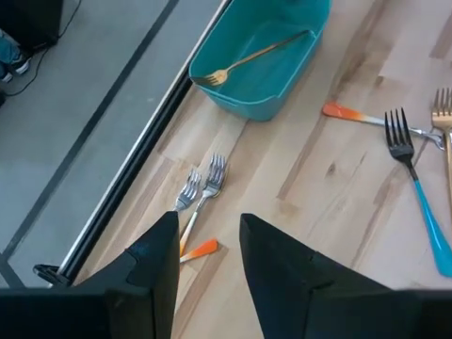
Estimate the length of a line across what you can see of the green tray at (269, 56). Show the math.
True span ≈ 15.7 cm
Edge pixels: (219, 18), (303, 70)
Span in pixels = √((303 − 219)² + (70 − 18)²) = 99 px
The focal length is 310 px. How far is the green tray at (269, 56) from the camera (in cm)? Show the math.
Depth = focal length × true span ÷ span in pixels = 310 × 15.7 ÷ 99 = 49.2 cm
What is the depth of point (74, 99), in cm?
205.1
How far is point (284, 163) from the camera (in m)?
0.45
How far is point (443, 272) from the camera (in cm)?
33.3
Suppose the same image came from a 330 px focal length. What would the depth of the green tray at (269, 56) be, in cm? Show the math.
Depth = focal length × true span ÷ span in pixels = 330 × 15.7 ÷ 99 = 52.3 cm
